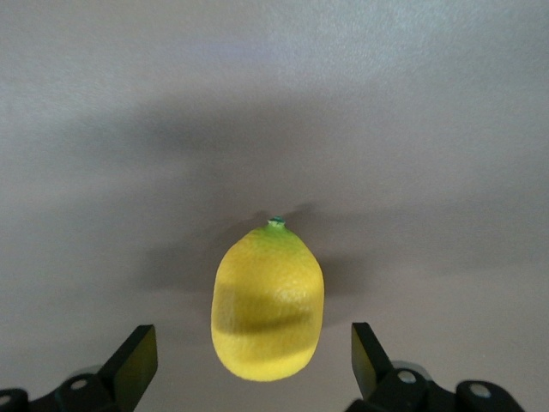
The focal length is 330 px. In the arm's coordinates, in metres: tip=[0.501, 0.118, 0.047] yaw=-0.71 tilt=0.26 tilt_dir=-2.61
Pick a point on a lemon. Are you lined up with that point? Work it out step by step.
Lemon: pixel (268, 304)
Spot straight below the gripper: (254, 328)
Error right in the picture ≈ 0.007 m
Error up in the picture ≈ 0.015 m
Picture right, in the arm's axes = (cos(yaw), sin(yaw)) = (cos(-0.71), sin(-0.71)) = (0.758, -0.652)
Picture up, in the arm's axes = (-sin(yaw), cos(yaw)) = (0.652, 0.758)
Move = error right × picture right + error up × picture up = 0.007 × (0.758, -0.652) + 0.015 × (0.652, 0.758) = (0.015, 0.007) m
New position = tip + move = (0.501, 0.118) + (0.015, 0.007) = (0.516, 0.125) m
Length of the move = √(0.015² + 0.007²) = 0.017 m
Lined up (within 0.02 m)? 0.017 < 0.02, so yes
